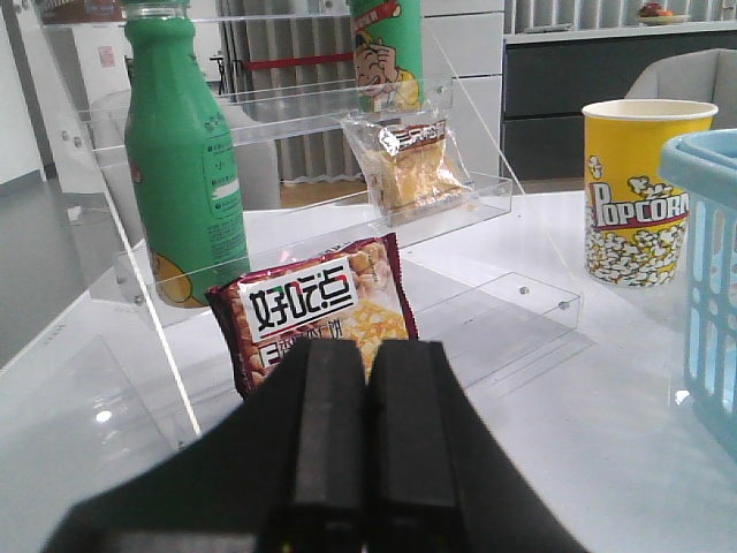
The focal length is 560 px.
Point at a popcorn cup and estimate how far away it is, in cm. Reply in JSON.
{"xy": [639, 190], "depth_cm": 54.2}
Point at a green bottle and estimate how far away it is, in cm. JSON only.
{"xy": [185, 173], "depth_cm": 34.8}
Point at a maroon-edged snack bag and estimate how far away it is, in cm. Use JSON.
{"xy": [317, 304], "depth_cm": 36.8}
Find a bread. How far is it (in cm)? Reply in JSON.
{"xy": [409, 172], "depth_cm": 47.8}
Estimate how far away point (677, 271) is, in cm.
61.2
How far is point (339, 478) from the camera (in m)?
0.07
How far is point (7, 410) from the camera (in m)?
0.46
